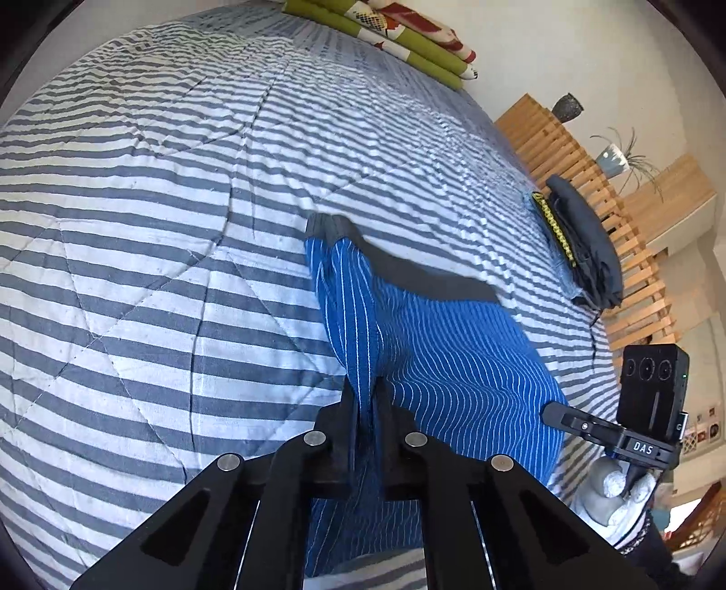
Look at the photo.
grey-striped quilt (x, y) = (x=159, y=204)
d(the spot at (x=458, y=167), the spot at (x=296, y=175)) = 311mm.
distance between the spot at (x=408, y=380) and the spot at (x=273, y=242) = 131mm.
